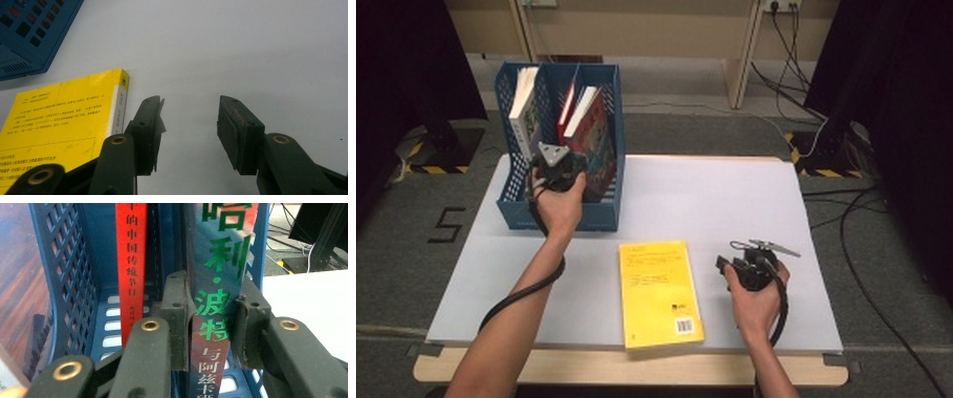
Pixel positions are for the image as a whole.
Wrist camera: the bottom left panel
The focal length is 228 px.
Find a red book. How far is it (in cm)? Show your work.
Location: (132, 242)
Endpoints: (116, 247), (145, 247)
Size in pixels = 145 - 116 = 29 px
Actual size: about 1.1 cm
Depth = focal length * actual size / size in pixels = 228 * 1.1 / 29 = 8.6 cm
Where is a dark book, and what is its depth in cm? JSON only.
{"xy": [222, 252], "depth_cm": 6.7}
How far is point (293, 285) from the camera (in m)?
0.376
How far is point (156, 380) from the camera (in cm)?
5.1
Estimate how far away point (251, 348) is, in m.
0.080
